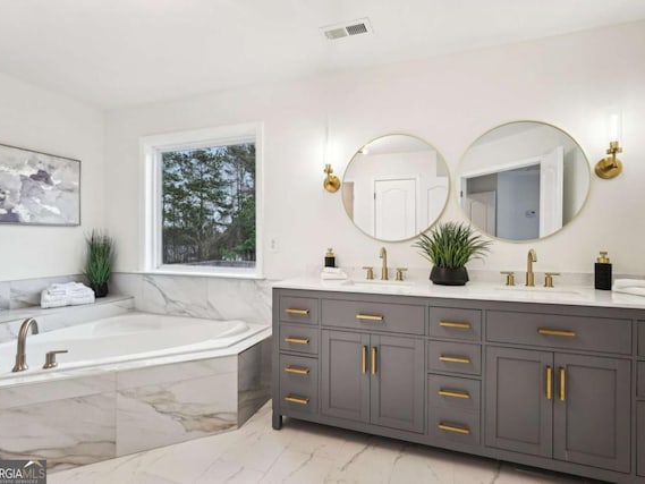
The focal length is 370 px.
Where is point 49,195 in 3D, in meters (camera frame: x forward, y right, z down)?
(3.16, -2.28, -0.39)

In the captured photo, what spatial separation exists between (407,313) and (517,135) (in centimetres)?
134

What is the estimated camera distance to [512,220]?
2.26 m

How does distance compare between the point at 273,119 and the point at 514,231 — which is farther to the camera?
the point at 273,119

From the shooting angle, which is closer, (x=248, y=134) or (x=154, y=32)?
(x=154, y=32)

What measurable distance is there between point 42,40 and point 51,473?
8.26ft

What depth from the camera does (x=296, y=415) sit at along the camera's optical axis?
223 cm

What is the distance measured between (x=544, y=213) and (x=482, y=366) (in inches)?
41.2

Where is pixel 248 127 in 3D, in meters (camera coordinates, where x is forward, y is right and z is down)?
(3.01, -0.60, -0.93)

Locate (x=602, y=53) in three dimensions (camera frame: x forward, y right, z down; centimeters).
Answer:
(208, 164, -110)

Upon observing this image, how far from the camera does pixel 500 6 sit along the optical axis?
193 cm

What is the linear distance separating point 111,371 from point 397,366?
1553 millimetres

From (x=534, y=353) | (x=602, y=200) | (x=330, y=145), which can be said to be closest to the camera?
(x=534, y=353)

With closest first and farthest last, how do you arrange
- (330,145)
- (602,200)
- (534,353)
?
(534,353), (602,200), (330,145)

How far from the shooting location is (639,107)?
79.2 inches

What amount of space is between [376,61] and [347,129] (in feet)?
1.63

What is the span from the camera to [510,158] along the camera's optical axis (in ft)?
7.46

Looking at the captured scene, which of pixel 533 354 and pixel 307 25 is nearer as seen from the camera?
pixel 533 354

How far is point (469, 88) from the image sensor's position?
2.36 metres

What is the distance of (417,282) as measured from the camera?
7.74 feet

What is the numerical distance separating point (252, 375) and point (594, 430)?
1.90 metres

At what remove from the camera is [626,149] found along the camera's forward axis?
2.03 m

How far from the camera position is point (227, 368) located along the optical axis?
7.48ft
